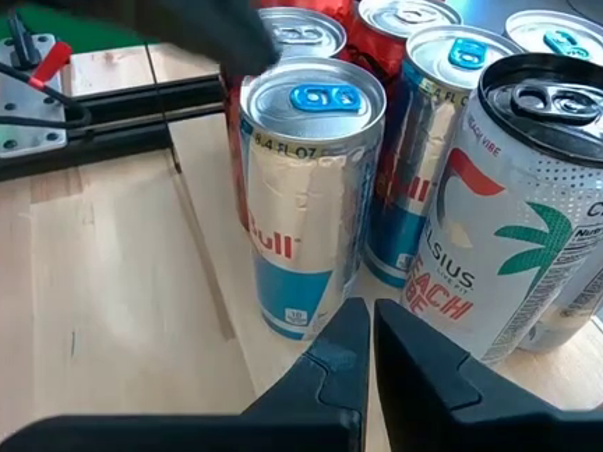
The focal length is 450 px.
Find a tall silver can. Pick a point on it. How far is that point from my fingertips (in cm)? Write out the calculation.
Where the fingertips would meet: pixel (379, 321), depth ≈ 10.9 cm
Tall silver can: pixel (564, 137), depth ≈ 11.9 cm
Ahead = object depth - fingertip depth = 11.9 - 10.9 = 1.0 cm
Right of the fingertips ≈ 5.0 cm
Down from the fingertips ≈ -4.7 cm
Distance = √(ahead² + right² + down²) = √(1.0² + 5.0² + (-4.7)²) = 6.9 cm
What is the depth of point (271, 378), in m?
0.230
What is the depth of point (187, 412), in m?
0.260
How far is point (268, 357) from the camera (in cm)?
23.7
